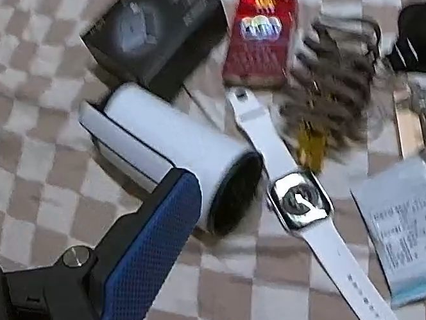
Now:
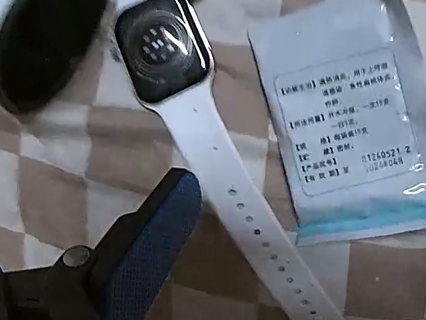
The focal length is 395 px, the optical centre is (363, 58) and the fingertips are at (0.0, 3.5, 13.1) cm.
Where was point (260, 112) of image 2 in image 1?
[362, 231]
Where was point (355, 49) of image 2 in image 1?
[412, 188]
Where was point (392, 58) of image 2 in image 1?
out of view
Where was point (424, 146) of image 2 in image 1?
out of view
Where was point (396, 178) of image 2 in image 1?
out of view
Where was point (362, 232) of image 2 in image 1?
out of view
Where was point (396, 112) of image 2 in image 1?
out of view
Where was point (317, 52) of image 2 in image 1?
[391, 193]
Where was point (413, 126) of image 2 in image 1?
out of view
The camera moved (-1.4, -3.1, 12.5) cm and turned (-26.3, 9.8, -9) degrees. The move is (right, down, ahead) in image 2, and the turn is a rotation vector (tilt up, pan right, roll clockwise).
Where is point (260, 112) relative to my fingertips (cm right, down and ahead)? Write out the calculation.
Match in image 1: (362, 231)
Lens distortion: too large to triangulate
Depth: about 16.1 cm
Right of the camera = (x - centre x) * depth / focal length = (260 - 363) * 16.1 / 395 = -4.2 cm
Down from the camera = (y - centre y) * depth / focal length = (112 - 58) * 16.1 / 395 = 2.2 cm
Offset = (right, down, depth) - fingertips = (-4.2, 2.2, 16.1) - (0.0, 3.5, 13.1) = (-4.2, -1.3, 3.0) cm
If I closed now, would that point be between the fingertips? no
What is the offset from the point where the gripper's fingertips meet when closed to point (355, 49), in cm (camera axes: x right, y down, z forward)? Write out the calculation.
Match in image 1: (412, 188)
Lens distortion: too large to triangulate
Depth: about 15.3 cm
Right of the camera = (x - centre x) * depth / focal length = (355 - 363) * 15.3 / 395 = -0.3 cm
Down from the camera = (y - centre y) * depth / focal length = (49 - 58) * 15.3 / 395 = -0.3 cm
Offset = (right, down, depth) - fingertips = (-0.3, -0.3, 15.3) - (0.0, 3.5, 13.1) = (-0.3, -3.8, 2.2) cm
If I closed now, would that point be between the fingertips? no
